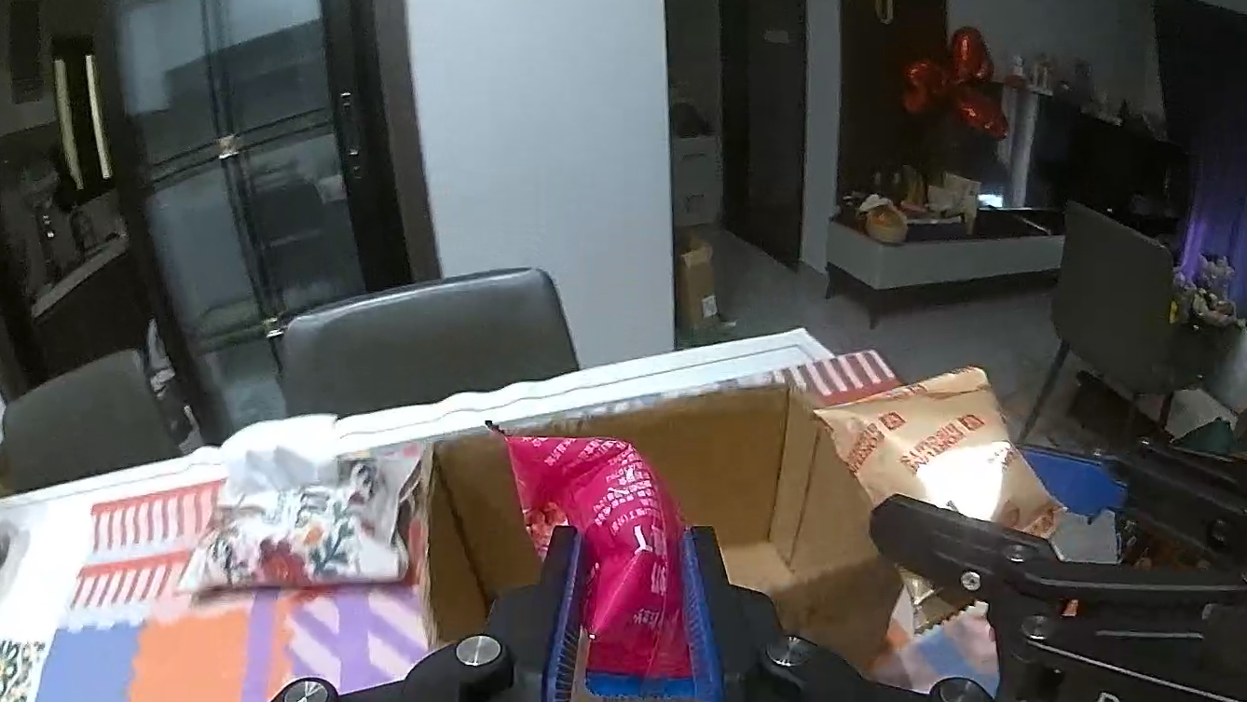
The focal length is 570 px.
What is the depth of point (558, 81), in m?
1.165
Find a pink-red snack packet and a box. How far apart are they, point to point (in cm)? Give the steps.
Pink-red snack packet: at (594, 486), depth ≈ 13.0 cm
Box: at (692, 267), depth ≈ 153.3 cm
Offset in the image plane ≈ 41.6 cm
Depth offset = 153.3 - 13.0 = 140.3 cm
Straight-line distance = sqrt(offset in the image plane^2 + depth offset^2) = sqrt(41.6^2 + 140.3^2) = 146.3 cm
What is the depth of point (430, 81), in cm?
107.5
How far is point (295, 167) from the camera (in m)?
1.155
